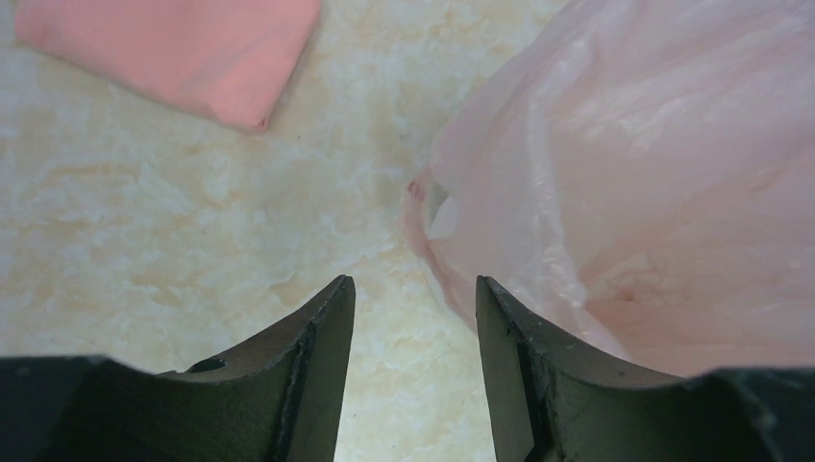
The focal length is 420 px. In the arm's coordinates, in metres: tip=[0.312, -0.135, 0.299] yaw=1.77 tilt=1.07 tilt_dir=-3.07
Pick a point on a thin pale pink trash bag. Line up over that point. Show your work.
Thin pale pink trash bag: pixel (618, 173)
Where the gripper would land: (351, 299)
Gap right in the image ≈ 0.184 m
Gap up in the image ≈ 0.091 m
Image right, in the arm's axes = (cos(yaw), sin(yaw)) = (cos(1.77), sin(1.77)) = (-0.198, 0.980)
Image up, in the arm's axes = (-sin(yaw), cos(yaw)) = (-0.980, -0.198)
Move = gap right × image right + gap up × image up = 0.184 × (-0.198, 0.980) + 0.091 × (-0.980, -0.198) = (-0.126, 0.162) m
Target = tip + move = (0.312, -0.135) + (-0.126, 0.162) = (0.186, 0.027) m
Length of the move = √((-0.126)² + 0.162²) = 0.205 m
Lined up to begin with (within 0.02 m)? 0.205 ≥ 0.02, so no
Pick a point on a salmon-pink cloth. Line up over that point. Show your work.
Salmon-pink cloth: pixel (205, 53)
Where the gripper would land: (351, 299)
Gap right in the image ≈ -0.151 m
Gap up in the image ≈ 0.231 m
Image right, in the arm's axes = (cos(yaw), sin(yaw)) = (cos(1.77), sin(1.77)) = (-0.198, 0.980)
Image up, in the arm's axes = (-sin(yaw), cos(yaw)) = (-0.980, -0.198)
Move = gap right × image right + gap up × image up = -0.151 × (-0.198, 0.980) + 0.231 × (-0.980, -0.198) = (-0.196, -0.194) m
Target = tip + move = (0.312, -0.135) + (-0.196, -0.194) = (0.116, -0.329) m
Length of the move = √((-0.196)² + (-0.194)²) = 0.276 m
Lined up to begin with (within 0.02 m)? 0.276 ≥ 0.02, so no
